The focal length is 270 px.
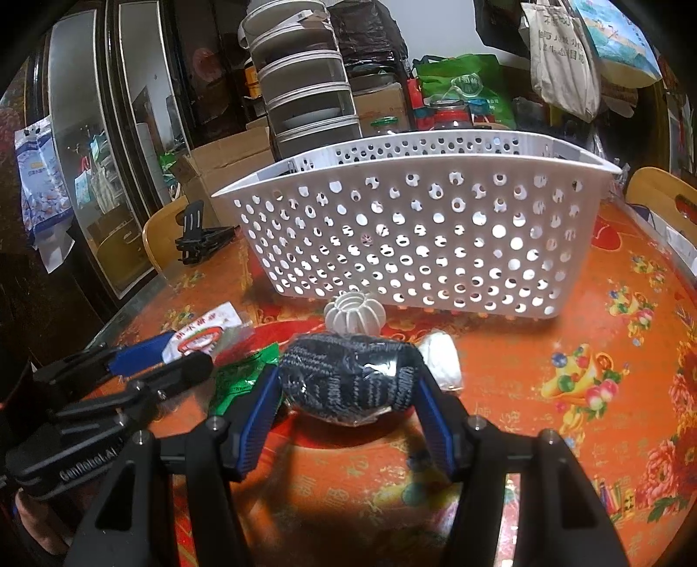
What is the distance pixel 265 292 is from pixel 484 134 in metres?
0.319

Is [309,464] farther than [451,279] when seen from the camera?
No

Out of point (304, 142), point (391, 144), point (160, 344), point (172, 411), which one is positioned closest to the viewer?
point (160, 344)

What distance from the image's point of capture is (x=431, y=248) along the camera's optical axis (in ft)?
0.506

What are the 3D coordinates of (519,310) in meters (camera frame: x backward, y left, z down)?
(-0.162, -0.124, 0.008)

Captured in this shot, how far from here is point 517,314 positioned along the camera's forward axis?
0.542ft

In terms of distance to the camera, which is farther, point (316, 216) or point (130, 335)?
point (130, 335)

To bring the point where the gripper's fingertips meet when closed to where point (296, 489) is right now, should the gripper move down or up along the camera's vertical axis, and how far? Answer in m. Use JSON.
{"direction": "down", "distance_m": 0.072}

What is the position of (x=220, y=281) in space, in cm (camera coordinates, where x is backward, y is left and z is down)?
(-35.3, 17.8, -2.6)

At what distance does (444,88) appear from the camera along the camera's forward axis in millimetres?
785

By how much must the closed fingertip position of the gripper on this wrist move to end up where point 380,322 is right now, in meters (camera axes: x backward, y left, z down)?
(-0.062, -0.025, -0.020)

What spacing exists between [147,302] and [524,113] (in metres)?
1.398

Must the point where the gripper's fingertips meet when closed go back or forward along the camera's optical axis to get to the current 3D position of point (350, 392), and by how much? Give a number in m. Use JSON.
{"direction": "back", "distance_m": 0.025}

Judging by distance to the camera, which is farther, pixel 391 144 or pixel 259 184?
pixel 391 144

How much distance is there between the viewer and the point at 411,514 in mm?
100

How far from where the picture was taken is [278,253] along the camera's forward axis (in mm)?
215

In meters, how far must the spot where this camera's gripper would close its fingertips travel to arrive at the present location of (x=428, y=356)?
0.051

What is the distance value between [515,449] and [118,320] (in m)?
0.556

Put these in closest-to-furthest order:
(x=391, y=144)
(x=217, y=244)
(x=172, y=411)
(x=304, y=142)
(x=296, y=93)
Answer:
(x=172, y=411) < (x=391, y=144) < (x=217, y=244) < (x=296, y=93) < (x=304, y=142)

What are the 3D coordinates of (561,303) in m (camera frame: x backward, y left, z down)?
(-0.143, -0.153, 0.003)

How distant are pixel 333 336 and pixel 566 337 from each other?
176 mm

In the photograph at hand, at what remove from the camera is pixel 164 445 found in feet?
0.203

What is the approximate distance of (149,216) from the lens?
72.1cm

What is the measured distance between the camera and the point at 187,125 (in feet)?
2.468

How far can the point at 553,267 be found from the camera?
128mm

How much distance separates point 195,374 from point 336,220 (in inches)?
5.00

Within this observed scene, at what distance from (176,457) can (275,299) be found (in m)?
0.230
